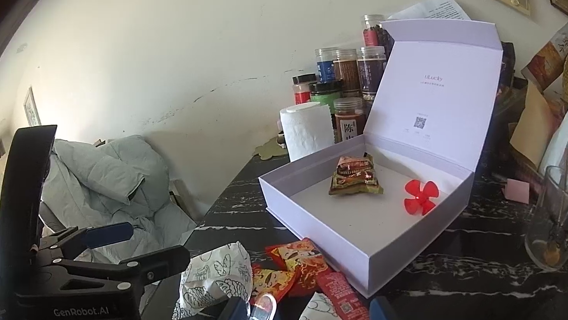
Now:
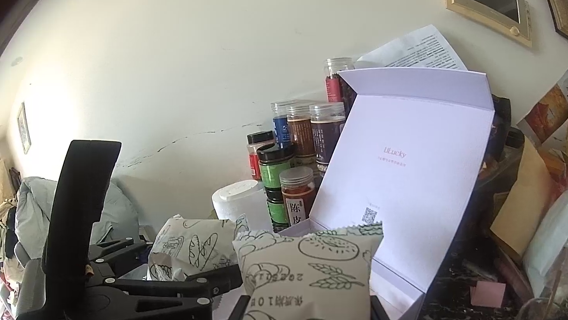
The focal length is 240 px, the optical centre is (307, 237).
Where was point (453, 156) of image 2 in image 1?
[477, 78]
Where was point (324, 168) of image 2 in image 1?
[372, 97]
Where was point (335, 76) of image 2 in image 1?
[373, 28]
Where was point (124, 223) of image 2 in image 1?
[156, 176]
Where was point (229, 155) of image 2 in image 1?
[270, 98]
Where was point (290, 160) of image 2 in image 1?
[339, 92]
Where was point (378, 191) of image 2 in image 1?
[425, 105]
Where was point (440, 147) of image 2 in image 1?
[467, 73]
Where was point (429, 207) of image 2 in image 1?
[466, 112]
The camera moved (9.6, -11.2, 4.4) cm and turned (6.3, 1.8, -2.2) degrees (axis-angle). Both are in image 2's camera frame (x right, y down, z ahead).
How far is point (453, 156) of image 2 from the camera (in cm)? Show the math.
In image 1: (477, 78)
Lens distortion: too large to triangulate
Estimated depth ~ 22.0 cm
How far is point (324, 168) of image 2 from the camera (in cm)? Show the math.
In image 1: (372, 97)
Lens distortion: too large to triangulate
Estimated depth ~ 40.5 cm
